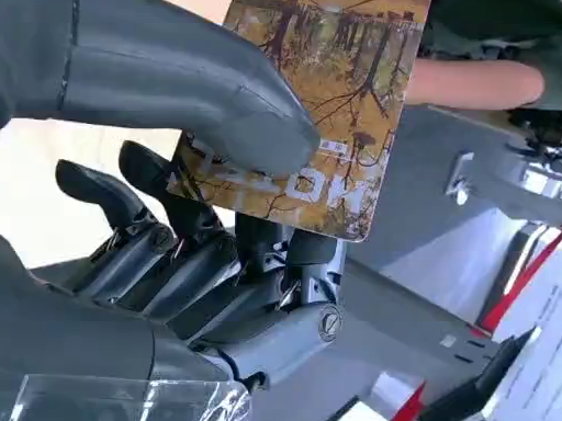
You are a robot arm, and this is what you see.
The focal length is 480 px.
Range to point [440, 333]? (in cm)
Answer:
It's roughly 133.3cm from the lens.
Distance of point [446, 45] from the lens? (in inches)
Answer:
It's about 36.4in away.
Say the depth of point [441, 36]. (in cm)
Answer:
Its depth is about 92.0cm.
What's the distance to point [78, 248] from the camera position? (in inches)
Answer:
It's roughly 15.7in from the lens.
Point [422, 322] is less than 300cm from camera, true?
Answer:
yes
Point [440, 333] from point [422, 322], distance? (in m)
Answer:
0.063m or so.
